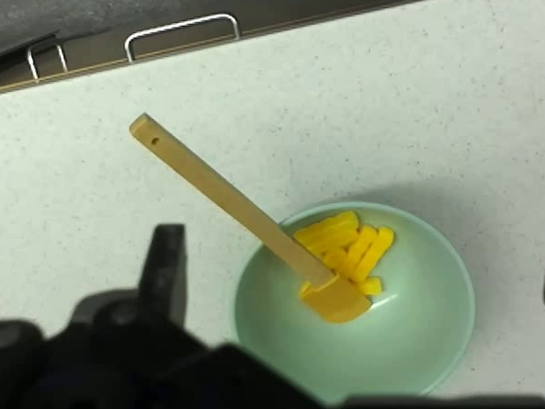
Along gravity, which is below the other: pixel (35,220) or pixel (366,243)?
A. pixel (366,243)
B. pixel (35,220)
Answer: B. pixel (35,220)
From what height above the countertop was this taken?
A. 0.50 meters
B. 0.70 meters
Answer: A. 0.50 meters
